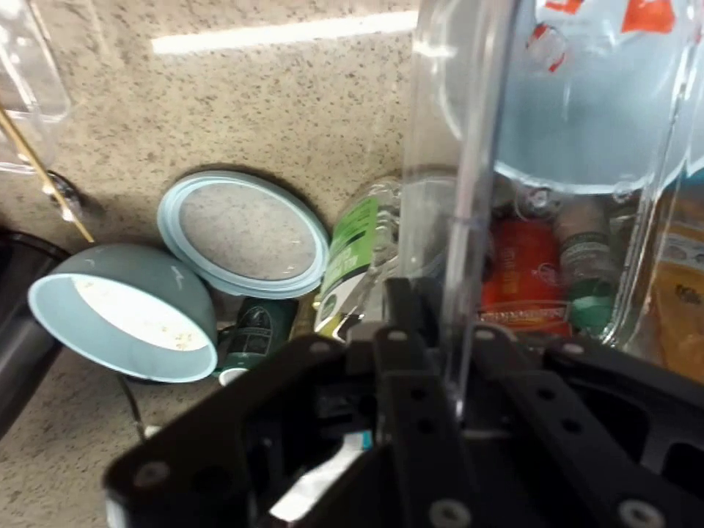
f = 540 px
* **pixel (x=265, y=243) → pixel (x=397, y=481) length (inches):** 20.3
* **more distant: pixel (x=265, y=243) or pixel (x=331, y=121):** pixel (x=265, y=243)
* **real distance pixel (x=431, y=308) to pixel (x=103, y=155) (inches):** 19.0
